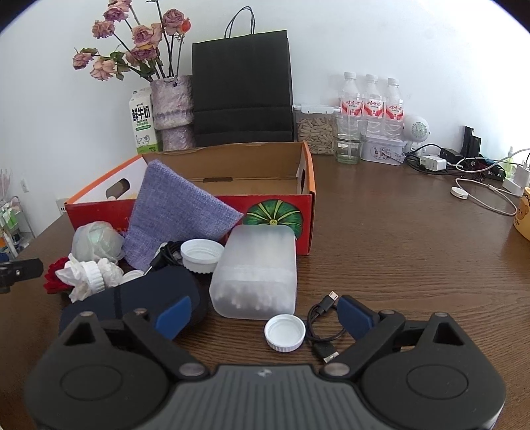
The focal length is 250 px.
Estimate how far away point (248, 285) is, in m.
0.18
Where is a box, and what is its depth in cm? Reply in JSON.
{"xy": [267, 181], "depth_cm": 43.5}
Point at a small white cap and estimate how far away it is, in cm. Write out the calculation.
Position in the image: (284, 330)
Opposite edges: (264, 333), (305, 333)
Size in pixels = 305 − 264 = 41 px
Actual size ≈ 3.0 cm
Depth = focal length × actual size ÷ size in pixels = 250 × 3.0 ÷ 41 = 18.3 cm
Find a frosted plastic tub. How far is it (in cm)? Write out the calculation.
Position in the image: (252, 284)
Opposite edges: (214, 270), (296, 273)
Size in pixels = √((296 − 214)² + (273 − 270)²) = 82 px
Actual size ≈ 6.2 cm
Depth = focal length × actual size ÷ size in pixels = 250 × 6.2 ÷ 82 = 18.9 cm
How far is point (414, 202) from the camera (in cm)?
35.5
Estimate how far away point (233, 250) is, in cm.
20.3
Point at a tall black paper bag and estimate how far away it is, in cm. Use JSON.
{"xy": [241, 76], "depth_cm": 50.4}
